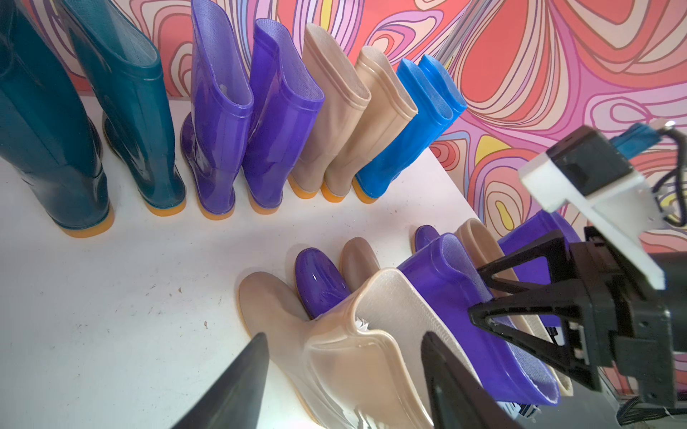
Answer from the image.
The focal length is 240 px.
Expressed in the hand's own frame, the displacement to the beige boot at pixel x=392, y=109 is 77 mm right, 50 mm up and 351 mm forward.
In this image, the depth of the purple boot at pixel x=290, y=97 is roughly 275 mm.
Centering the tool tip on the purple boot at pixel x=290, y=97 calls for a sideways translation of 63 mm left.
